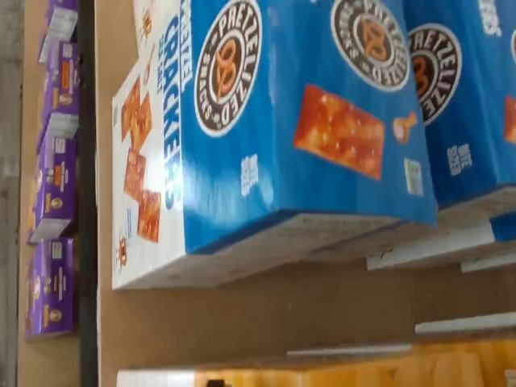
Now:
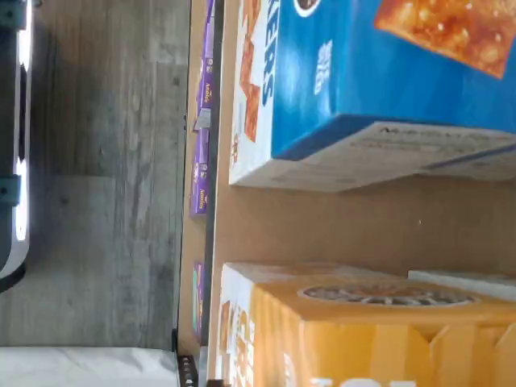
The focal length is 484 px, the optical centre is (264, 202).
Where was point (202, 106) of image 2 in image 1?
[43, 217]
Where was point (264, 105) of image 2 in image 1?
[168, 208]
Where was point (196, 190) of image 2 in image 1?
[38, 307]
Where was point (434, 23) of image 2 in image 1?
[333, 143]
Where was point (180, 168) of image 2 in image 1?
[11, 286]
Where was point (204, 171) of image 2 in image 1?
[47, 285]
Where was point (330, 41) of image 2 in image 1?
[255, 155]
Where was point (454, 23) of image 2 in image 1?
[345, 143]
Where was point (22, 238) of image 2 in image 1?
out of view
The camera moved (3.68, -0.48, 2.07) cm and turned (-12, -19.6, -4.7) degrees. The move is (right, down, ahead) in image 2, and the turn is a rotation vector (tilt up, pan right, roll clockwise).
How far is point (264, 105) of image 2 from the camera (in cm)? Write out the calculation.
Same point in image 1: (168, 208)
Lens distortion: small
Without the rotation = (168, 208) rotated by (12, 19.6, 4.7) degrees = (340, 104)
Shift in x = 340 - 264 = 76 px
Pixels from centre = 340 - 264 = 76 px
Depth = (focal length × move right - pixels from centre × move ahead) / shift = (484 × 3.68 - 76 × 2.07) / 76 = (1781.12 - 157.32) / 76 = 1623.8 / 76 = 21.4 cm
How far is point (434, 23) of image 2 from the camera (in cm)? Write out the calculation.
Same point in image 1: (333, 143)
Lens distortion: small
Without the rotation = (333, 143) rotated by (12, 19.6, 4.7) degrees = (538, 35)
Shift in x = 538 - 434 = 104 px
Pixels from centre = 538 - 264 = 274 px
Depth = (focal length × move right - pixels from centre × move ahead) / shift = (484 × 3.68 - 274 × 2.07) / 104 = (1781.12 - 567.18) / 104 = 1213.94 / 104 = 11.7 cm
